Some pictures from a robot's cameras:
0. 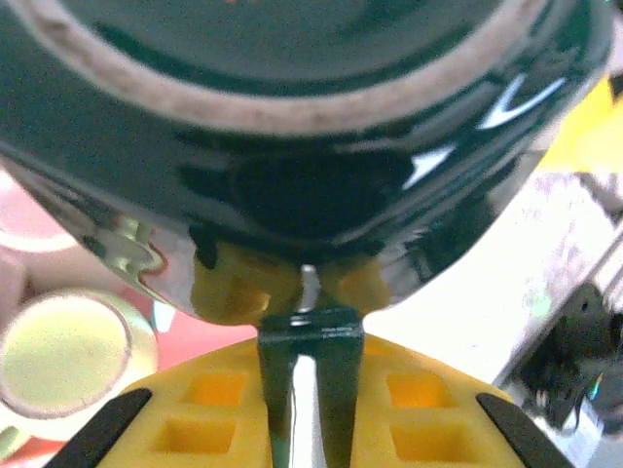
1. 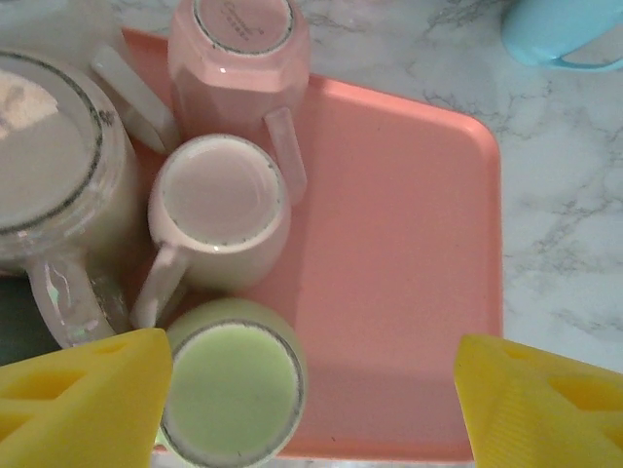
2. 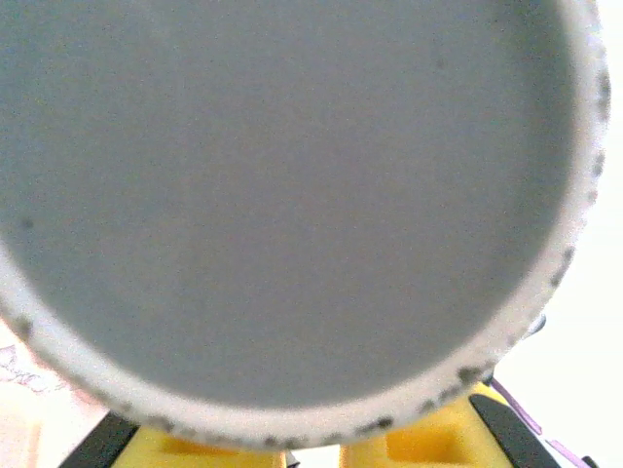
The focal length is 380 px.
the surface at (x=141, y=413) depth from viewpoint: 48 mm
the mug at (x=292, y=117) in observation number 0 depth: 44 mm
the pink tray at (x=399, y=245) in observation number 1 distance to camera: 293 mm
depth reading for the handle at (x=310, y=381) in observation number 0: 61 mm
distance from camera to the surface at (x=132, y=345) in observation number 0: 186 mm
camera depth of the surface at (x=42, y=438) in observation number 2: 361 mm
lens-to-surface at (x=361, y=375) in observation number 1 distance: 264 mm
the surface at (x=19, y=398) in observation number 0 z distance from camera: 164 mm
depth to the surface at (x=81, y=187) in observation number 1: 140 mm
